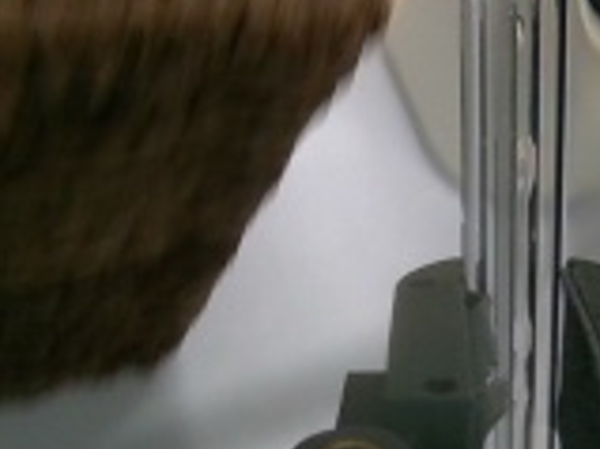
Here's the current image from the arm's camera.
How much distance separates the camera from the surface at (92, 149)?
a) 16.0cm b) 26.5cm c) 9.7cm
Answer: c
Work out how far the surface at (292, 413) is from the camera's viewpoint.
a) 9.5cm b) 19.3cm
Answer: b
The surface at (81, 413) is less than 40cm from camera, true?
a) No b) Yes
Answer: b
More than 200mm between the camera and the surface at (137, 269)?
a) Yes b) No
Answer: b
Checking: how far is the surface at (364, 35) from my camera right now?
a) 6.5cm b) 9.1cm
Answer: b
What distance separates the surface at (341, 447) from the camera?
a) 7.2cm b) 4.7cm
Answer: a
